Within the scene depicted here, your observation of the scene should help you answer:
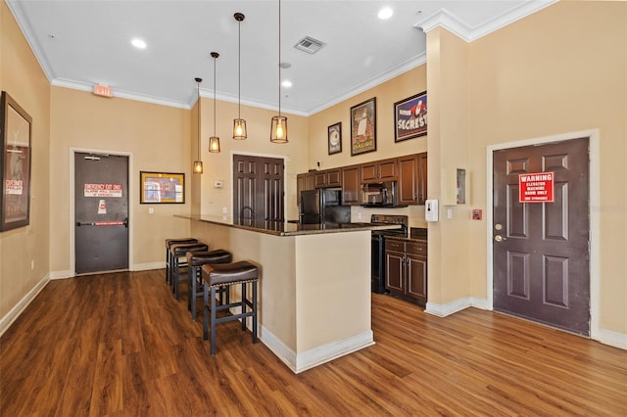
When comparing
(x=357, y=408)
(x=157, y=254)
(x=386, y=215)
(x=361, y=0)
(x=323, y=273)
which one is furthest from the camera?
(x=157, y=254)

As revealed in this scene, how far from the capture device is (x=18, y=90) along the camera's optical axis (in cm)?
350

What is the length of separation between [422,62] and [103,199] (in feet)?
19.1

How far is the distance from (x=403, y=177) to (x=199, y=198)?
3640 millimetres

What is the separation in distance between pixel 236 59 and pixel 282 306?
12.0 feet

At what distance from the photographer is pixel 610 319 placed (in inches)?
110

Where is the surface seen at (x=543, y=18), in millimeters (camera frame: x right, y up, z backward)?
(2397, 1988, -3217)

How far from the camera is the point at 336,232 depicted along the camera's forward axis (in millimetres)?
2482

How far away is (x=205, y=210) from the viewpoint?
5695mm

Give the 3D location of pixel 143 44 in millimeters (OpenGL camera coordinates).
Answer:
(-2252, 2174, -4086)

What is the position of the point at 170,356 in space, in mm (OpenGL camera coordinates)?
(-1201, -1250, -2598)

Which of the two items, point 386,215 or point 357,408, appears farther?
point 386,215

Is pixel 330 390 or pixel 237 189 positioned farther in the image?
pixel 237 189

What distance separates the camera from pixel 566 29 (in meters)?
3.06

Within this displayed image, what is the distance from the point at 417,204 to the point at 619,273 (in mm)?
2124

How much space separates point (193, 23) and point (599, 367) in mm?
5141

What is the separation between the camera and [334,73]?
5.03m

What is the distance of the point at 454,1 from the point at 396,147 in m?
2.05

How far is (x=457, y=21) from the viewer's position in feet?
11.7

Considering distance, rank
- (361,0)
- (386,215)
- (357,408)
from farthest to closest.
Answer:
(386,215) → (361,0) → (357,408)

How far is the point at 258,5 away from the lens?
3.30m

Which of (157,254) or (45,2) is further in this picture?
(157,254)

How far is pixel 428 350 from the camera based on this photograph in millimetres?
2699
